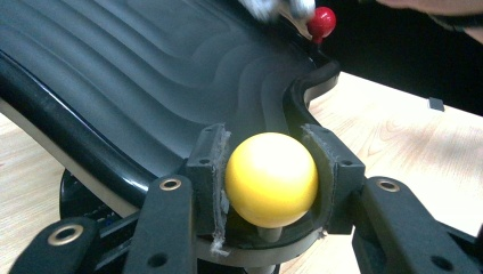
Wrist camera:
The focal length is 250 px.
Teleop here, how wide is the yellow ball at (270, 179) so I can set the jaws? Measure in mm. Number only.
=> 31
